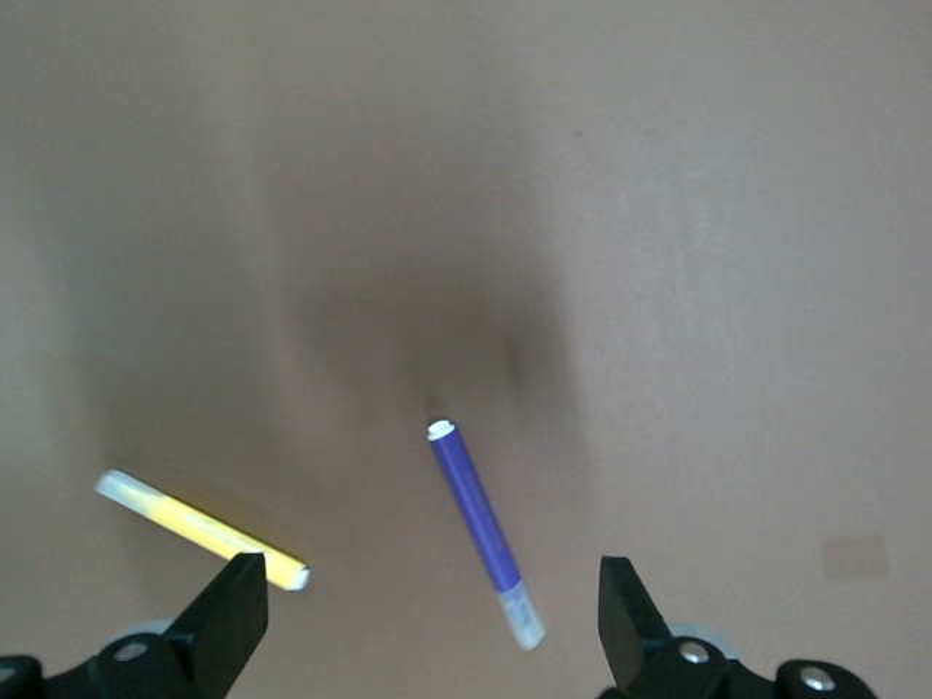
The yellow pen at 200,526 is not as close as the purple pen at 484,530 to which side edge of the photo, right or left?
right

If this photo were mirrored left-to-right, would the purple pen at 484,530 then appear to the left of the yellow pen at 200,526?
yes

